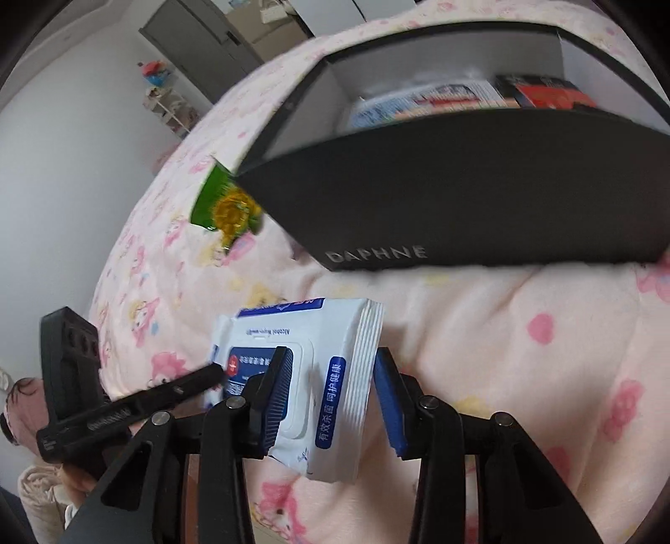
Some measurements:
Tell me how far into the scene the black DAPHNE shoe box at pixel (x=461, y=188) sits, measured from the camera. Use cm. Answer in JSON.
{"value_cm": 10}

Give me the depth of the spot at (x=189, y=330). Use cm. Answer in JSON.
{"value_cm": 25}

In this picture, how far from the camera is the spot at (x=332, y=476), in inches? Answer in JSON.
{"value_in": 4}

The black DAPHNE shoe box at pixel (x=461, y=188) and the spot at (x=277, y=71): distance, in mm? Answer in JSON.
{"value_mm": 1000}

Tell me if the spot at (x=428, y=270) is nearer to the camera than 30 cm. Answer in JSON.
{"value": true}

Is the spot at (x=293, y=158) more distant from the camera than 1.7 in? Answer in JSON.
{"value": true}

